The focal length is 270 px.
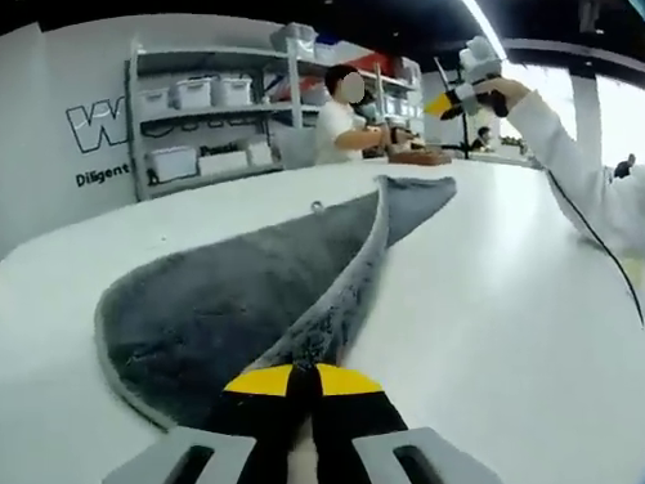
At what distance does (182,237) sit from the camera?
0.389 meters

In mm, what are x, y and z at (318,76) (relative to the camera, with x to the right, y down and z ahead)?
(-10, -2173, 3121)

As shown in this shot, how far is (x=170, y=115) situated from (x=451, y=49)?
5.139m

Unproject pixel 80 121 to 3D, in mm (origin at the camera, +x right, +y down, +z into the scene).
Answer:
(-2081, -1082, 1492)

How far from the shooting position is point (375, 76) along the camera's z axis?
3.235 m

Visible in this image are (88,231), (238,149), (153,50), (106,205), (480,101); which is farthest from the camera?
(238,149)

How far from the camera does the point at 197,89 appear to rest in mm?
1717

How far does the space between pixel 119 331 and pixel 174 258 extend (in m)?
0.143

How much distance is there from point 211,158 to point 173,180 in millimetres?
391

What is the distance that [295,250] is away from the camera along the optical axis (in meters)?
0.302

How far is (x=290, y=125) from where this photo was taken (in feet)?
10.305

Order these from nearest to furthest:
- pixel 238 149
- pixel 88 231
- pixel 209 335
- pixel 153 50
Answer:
pixel 209 335
pixel 88 231
pixel 153 50
pixel 238 149

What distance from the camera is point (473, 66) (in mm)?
337

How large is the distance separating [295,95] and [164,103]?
1.232 meters

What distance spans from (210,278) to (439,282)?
0.694 ft

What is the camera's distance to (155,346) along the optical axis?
0.148 m

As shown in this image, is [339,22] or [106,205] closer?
[106,205]

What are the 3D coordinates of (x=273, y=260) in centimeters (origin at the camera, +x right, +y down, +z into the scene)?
(-5.0, 1.9, 27.8)

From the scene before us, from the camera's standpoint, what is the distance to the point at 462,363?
135 millimetres

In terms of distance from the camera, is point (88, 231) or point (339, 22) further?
point (339, 22)

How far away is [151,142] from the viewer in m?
2.061

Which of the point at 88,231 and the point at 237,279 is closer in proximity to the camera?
the point at 237,279

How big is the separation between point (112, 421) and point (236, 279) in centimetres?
16.6
